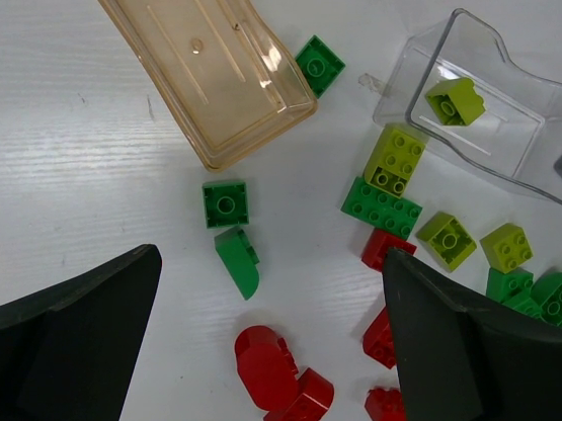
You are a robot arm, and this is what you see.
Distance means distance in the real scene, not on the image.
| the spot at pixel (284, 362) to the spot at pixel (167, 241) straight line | 0.132m |
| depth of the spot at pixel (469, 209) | 0.353m |
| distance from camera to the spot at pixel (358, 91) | 0.315m |
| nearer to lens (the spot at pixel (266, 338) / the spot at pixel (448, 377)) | the spot at pixel (448, 377) |
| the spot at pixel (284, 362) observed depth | 0.311m |
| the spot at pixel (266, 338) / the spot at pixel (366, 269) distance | 0.103m |
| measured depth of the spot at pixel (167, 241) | 0.309m |
